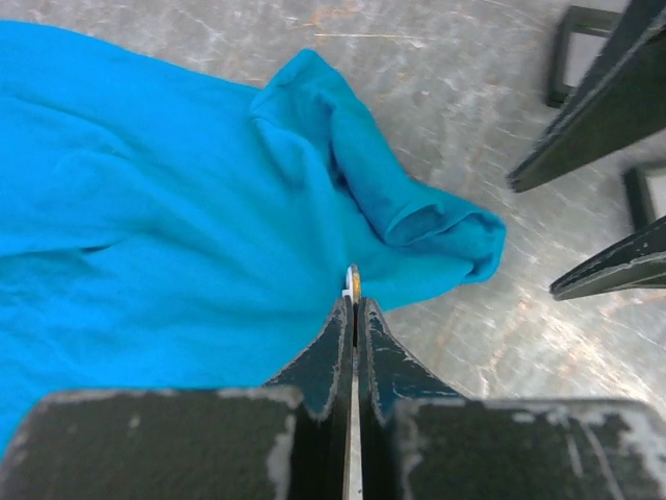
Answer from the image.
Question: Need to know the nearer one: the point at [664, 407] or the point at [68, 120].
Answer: the point at [664, 407]

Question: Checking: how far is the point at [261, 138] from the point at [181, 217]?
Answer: 8.0 cm

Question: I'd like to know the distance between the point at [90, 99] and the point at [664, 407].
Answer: 47.1 cm

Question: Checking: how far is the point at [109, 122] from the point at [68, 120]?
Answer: 3.0 cm

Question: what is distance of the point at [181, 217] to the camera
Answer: 32.1 cm

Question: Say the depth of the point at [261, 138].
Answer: 32.8 cm

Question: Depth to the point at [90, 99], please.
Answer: 35.5 cm

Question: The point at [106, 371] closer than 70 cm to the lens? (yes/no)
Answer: yes

